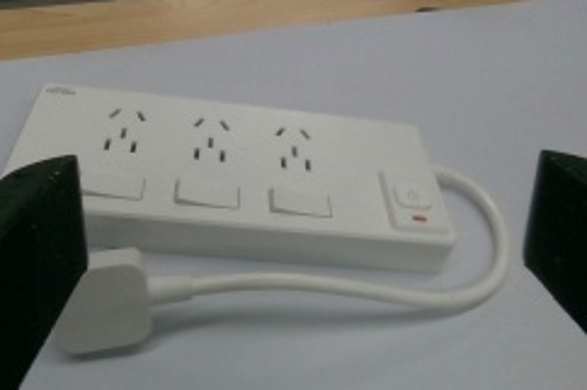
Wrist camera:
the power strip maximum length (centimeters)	21.0
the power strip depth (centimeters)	25.4
